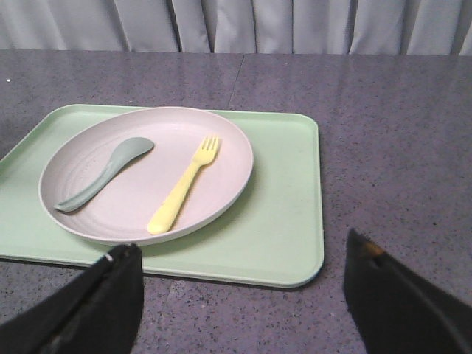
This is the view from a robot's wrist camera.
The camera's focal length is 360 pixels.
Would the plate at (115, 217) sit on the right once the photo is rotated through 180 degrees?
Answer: yes
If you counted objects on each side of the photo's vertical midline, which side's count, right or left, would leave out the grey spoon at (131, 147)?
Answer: right
